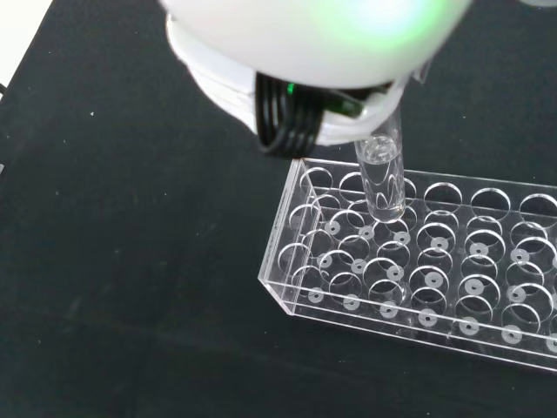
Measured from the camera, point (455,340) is 31.9 cm away.
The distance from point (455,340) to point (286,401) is 10.9 cm.
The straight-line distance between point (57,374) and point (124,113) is 21.8 cm.
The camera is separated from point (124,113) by 46.1 cm.
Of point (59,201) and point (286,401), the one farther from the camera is point (59,201).
